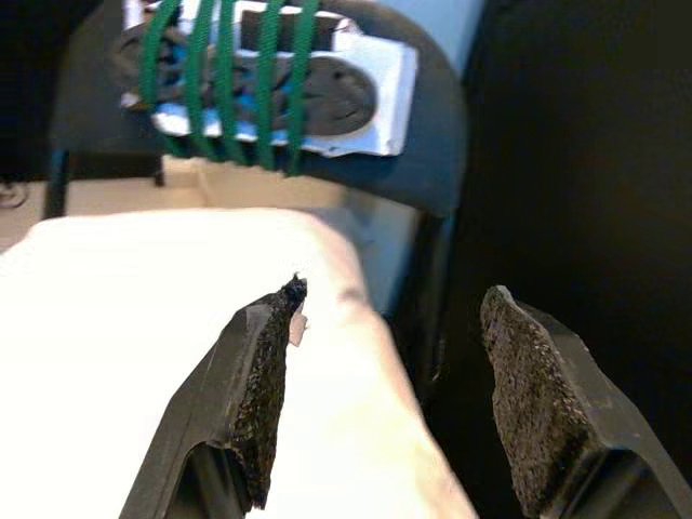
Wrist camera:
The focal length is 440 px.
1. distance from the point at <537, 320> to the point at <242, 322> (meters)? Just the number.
0.059
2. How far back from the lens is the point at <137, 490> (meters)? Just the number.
0.061
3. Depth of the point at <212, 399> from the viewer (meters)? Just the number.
0.071
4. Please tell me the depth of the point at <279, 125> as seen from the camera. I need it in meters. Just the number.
0.400
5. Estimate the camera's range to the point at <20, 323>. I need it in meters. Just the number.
0.268
